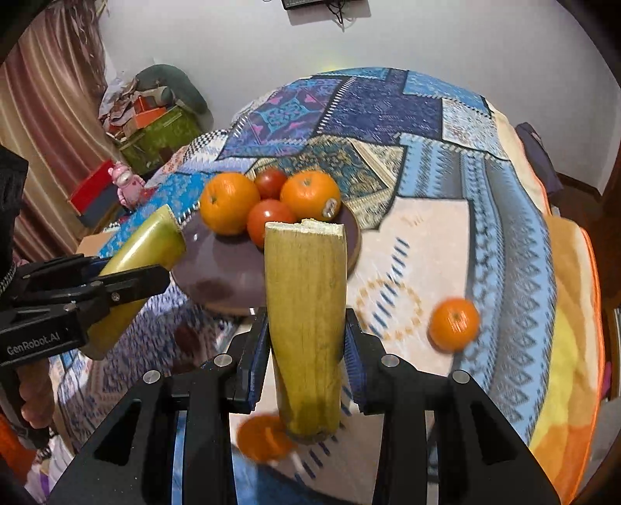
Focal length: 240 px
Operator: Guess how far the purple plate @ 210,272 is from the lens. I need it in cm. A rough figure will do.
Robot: about 22cm
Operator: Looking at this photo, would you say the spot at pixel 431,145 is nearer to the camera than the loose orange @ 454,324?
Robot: nope
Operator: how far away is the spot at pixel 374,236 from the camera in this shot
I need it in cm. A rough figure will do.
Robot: about 22cm
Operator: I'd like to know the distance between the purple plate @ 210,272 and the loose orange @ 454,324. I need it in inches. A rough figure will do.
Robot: about 8in
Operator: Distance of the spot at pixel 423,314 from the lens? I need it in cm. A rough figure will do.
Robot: about 16cm
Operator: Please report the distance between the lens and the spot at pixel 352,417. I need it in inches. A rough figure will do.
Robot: about 5in
